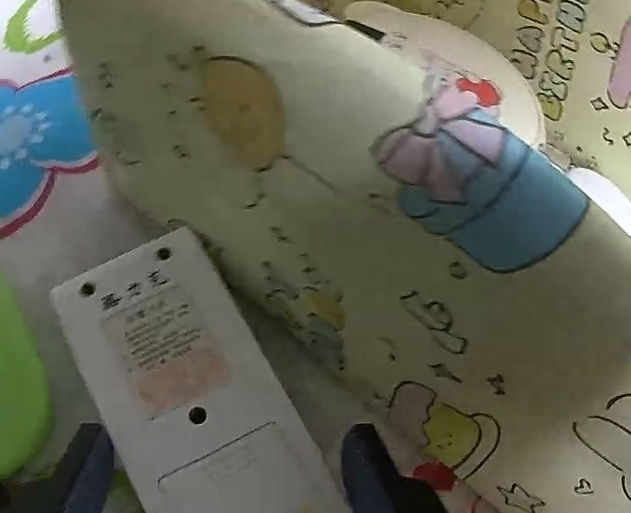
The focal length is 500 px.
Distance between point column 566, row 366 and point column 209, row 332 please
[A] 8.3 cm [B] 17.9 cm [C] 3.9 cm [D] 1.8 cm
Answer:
A
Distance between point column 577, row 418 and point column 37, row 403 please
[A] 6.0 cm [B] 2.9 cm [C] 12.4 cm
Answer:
C
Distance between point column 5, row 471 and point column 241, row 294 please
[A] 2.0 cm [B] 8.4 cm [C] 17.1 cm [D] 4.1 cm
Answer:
B
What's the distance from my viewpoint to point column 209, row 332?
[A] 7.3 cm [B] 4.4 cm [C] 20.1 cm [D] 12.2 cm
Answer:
D
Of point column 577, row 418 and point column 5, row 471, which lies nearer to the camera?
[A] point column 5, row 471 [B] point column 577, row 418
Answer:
B
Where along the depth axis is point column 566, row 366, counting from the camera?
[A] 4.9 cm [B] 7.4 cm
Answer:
B
